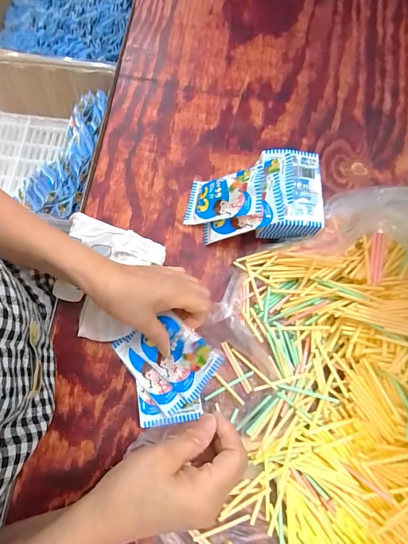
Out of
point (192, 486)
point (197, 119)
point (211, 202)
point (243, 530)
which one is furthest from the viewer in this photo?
point (197, 119)

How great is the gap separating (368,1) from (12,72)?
0.652m

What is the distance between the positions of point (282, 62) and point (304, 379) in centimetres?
47.5

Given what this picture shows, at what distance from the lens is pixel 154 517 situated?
0.221 m

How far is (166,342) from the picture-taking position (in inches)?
13.60

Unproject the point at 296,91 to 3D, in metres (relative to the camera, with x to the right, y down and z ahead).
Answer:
(0.132, -0.275, 0.517)

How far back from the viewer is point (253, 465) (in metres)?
0.345

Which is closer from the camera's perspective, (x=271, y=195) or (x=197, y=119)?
(x=271, y=195)

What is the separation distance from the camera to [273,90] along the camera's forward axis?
51.5 centimetres

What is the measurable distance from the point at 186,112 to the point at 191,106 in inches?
0.50

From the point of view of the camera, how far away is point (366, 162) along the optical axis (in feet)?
1.613

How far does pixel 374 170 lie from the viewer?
483 millimetres

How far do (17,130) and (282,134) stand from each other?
1.960 ft

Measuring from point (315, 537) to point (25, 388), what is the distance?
1.025ft

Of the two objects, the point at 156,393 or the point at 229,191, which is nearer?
the point at 156,393

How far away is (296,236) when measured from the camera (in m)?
0.418

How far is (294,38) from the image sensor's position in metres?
0.547

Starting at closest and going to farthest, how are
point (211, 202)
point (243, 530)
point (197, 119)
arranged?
point (243, 530) → point (211, 202) → point (197, 119)

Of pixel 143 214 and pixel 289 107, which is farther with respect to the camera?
pixel 289 107

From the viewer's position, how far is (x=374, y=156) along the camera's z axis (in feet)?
1.639

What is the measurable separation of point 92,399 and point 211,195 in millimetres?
287

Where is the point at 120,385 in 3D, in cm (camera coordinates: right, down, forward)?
(-10.1, 13.2, 35.7)

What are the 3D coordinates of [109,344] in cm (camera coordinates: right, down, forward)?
(-11.7, 8.7, 36.9)
